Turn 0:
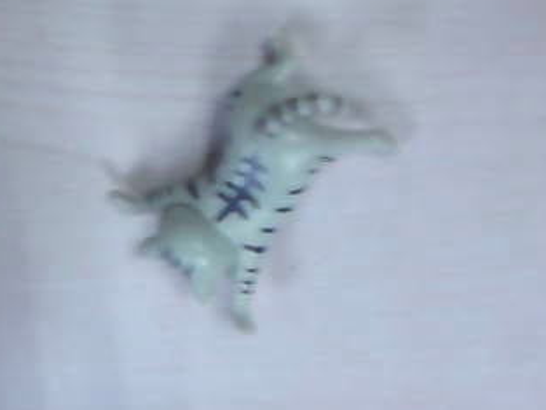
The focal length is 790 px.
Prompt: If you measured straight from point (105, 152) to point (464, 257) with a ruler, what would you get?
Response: 3.3 in.

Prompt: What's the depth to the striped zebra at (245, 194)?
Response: 6.4 in.

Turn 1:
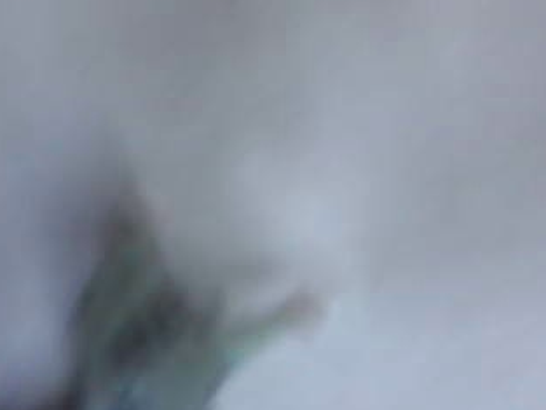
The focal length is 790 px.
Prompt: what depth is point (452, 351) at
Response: 5.0 in.

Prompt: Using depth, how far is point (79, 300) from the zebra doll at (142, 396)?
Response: 0.8 in.

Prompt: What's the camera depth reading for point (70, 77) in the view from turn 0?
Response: 7.0 in.

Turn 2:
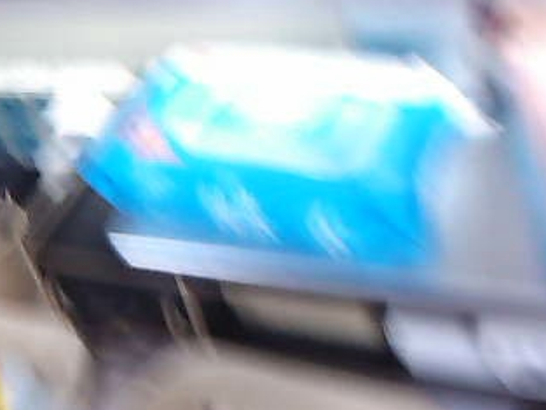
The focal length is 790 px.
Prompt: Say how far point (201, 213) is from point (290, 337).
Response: 3.9 in.

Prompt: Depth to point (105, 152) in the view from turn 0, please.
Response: 7.2 in.

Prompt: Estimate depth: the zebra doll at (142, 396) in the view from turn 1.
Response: 5.2 in.

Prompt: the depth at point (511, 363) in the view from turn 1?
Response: 5.0 in.

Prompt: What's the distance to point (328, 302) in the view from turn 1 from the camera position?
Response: 4.9 in.

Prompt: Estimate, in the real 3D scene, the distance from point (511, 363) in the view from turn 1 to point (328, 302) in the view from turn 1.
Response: 1.1 in.

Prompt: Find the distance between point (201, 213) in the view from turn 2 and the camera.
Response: 17.6 in.

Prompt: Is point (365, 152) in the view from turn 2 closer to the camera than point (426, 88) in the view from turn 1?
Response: No.

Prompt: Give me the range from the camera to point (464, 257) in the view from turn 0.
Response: 7.0 in.

